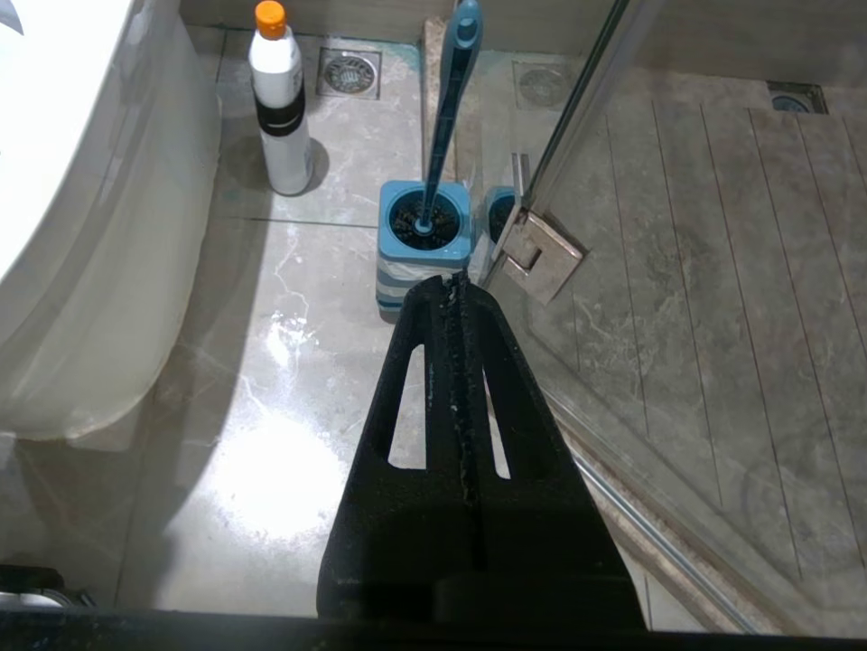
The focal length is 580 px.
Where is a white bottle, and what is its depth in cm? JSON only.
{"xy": [274, 55], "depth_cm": 63.3}
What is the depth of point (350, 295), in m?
0.78
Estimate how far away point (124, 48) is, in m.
0.41
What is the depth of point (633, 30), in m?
0.31
